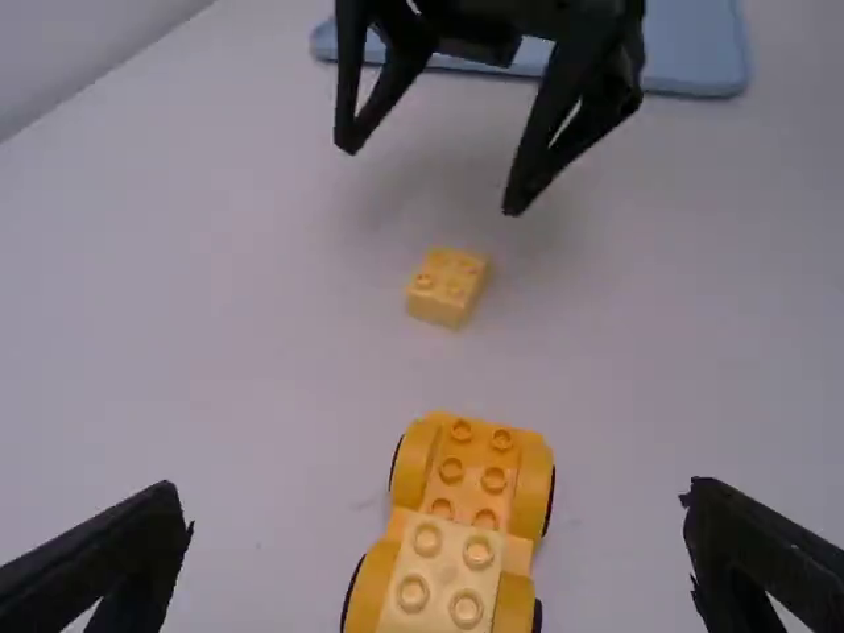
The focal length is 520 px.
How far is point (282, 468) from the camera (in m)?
0.219
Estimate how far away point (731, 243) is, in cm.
30.0
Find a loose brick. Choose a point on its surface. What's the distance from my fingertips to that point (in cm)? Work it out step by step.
Where the fingertips would meet: pixel (435, 508), depth ~ 9.5 cm
Loose brick: pixel (447, 289), depth ~ 25.7 cm
Forward = object depth - fingertip depth = 25.7 - 9.5 = 16.2 cm
Right of the fingertips ~ 0.7 cm
Down from the fingertips ~ -5.0 cm
Total distance = sqrt(forward**2 + right**2 + down**2) = sqrt(16.2**2 + 0.7**2 + (-5.0)**2) = 17.0 cm
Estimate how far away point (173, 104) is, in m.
0.432
